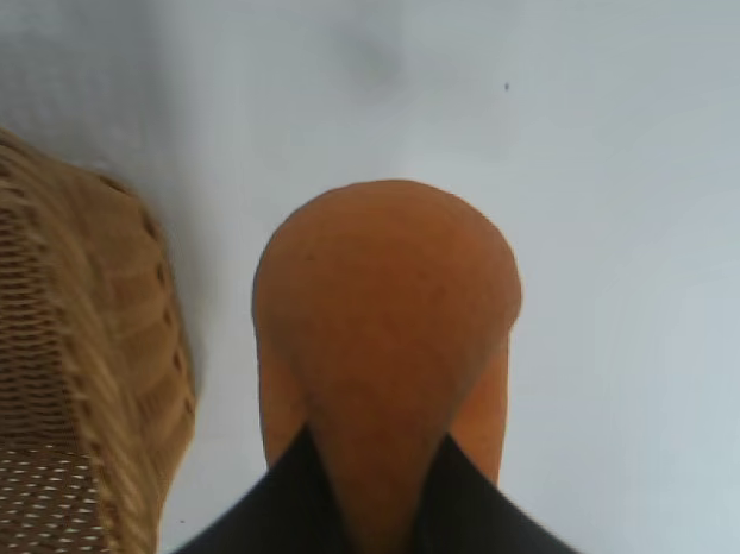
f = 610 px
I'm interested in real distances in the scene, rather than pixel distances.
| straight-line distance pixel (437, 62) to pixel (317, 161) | 64 mm |
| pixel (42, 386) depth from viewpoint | 313 mm |
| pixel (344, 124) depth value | 255 mm |
